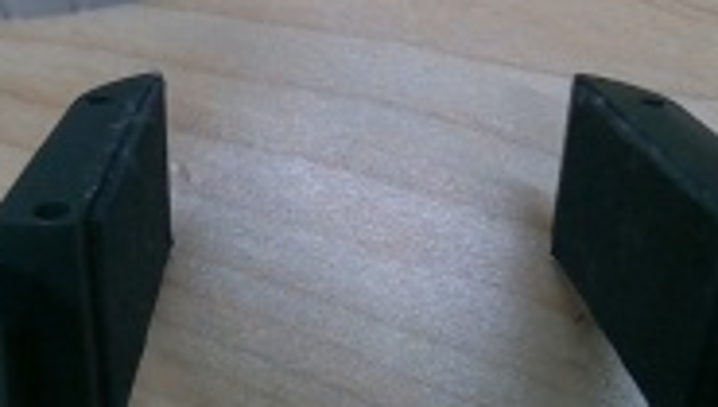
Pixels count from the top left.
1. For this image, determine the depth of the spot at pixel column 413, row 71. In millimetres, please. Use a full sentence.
Relative to the camera, the spot at pixel column 413, row 71 sits at a depth of 122 mm.
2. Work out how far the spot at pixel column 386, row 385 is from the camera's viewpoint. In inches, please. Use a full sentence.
The depth of the spot at pixel column 386, row 385 is 4.1 in.
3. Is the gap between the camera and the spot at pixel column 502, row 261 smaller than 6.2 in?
Yes
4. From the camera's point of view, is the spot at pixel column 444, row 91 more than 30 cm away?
No
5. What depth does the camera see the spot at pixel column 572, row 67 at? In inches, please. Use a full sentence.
Along the camera's viewing axis, the spot at pixel column 572, row 67 is 4.9 in out.
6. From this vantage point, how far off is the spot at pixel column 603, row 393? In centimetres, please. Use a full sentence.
Along the camera's viewing axis, the spot at pixel column 603, row 393 is 10.6 cm out.
